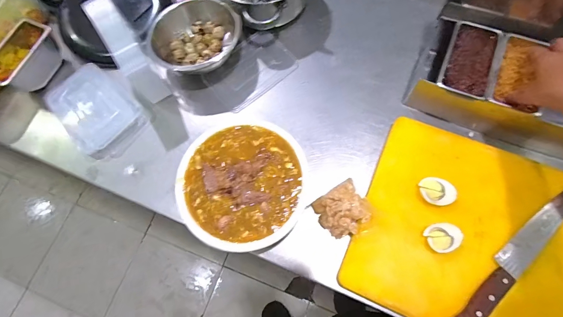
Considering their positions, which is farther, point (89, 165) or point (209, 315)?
point (209, 315)

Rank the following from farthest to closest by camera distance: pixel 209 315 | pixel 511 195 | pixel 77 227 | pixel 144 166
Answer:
pixel 77 227, pixel 209 315, pixel 144 166, pixel 511 195

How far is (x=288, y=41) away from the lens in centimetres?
61.5

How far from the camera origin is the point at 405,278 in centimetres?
43.7

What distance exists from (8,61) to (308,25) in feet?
2.004

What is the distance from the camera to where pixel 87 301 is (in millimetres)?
1418

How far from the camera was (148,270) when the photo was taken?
1.392 meters

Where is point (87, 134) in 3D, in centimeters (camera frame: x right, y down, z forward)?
(-37.6, -4.7, 57.8)

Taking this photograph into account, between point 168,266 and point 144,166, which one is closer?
point 144,166

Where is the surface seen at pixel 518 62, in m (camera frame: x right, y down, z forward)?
(0.381, -0.154, 0.476)

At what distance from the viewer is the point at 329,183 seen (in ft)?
1.712

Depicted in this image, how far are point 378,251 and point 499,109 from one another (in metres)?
0.288

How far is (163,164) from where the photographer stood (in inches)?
21.69

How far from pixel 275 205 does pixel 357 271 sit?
0.160 meters

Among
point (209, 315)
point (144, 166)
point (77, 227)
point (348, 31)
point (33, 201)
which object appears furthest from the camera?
point (33, 201)

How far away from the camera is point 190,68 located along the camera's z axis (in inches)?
21.96

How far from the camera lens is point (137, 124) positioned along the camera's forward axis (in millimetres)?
582

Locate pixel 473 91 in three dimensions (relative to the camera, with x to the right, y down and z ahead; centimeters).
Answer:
(30.2, -10.6, 46.7)

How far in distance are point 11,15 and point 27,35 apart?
0.078 meters

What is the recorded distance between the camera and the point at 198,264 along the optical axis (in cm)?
136.5

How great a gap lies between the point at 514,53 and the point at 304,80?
1.160 ft

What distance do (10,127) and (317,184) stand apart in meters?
0.628
